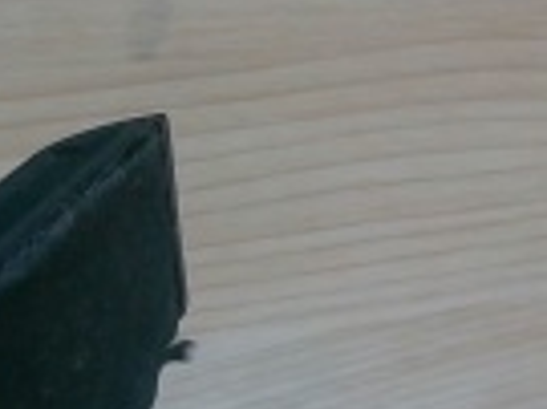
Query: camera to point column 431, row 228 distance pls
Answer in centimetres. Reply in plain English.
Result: Around 17.7 cm.
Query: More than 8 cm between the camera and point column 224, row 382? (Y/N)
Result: Y
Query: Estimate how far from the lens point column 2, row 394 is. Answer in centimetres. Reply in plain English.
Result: I'd say 7.1 cm.
